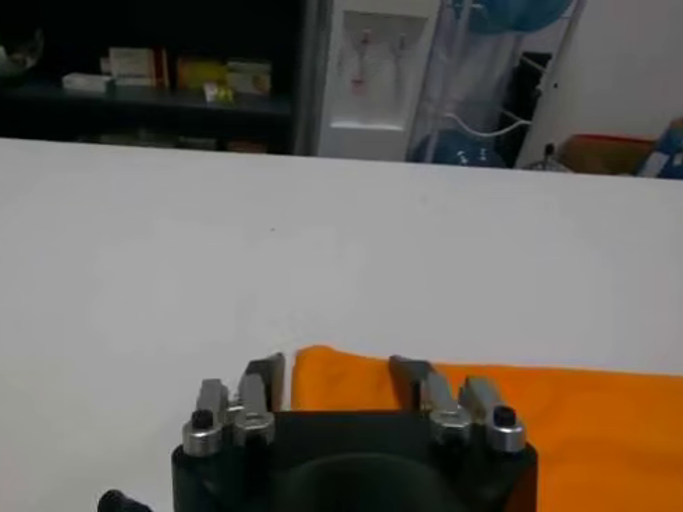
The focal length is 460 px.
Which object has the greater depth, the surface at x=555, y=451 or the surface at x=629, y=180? the surface at x=629, y=180
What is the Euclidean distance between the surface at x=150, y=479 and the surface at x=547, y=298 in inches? about 9.9 inches
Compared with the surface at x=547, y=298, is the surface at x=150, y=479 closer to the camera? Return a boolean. true
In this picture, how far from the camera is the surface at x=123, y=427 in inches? about 7.5 inches
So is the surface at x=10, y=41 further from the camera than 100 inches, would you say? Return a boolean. false
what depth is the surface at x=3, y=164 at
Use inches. about 13.6 inches
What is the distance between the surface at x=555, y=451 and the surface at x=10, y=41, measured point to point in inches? about 73.4 inches
